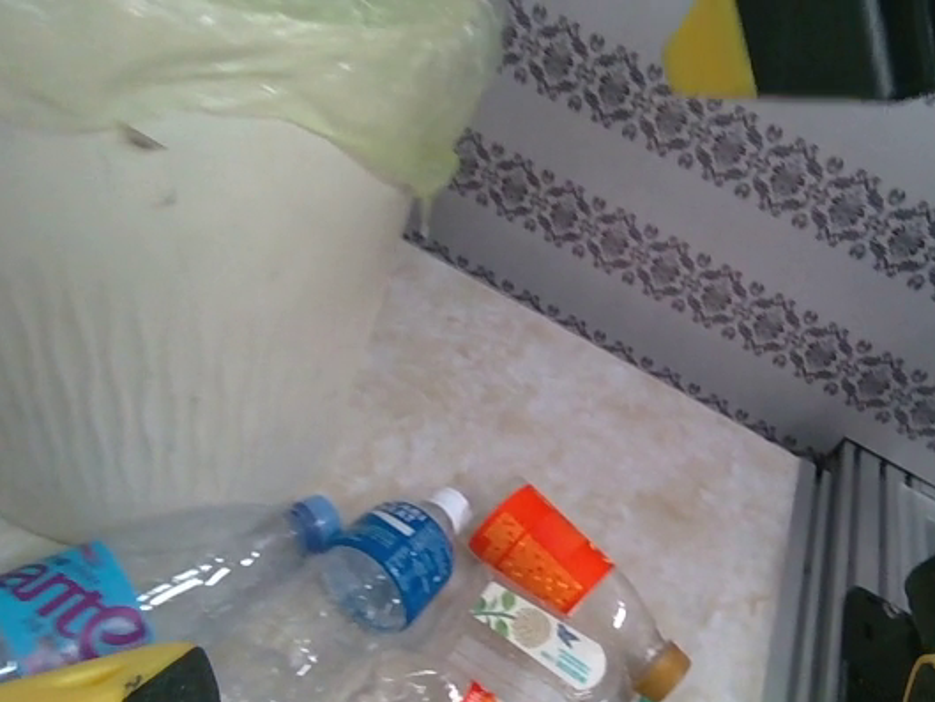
<question>In the camera image, which side of the gripper is the bottle @ column 167, row 575 on: left or right?</question>
<answer>left</answer>
<question>Keeping the pink-and-blue label @ column 68, row 605 fixed, does the gripper need to slide rightward to come in line with it? (Y/N)</question>
<answer>N</answer>
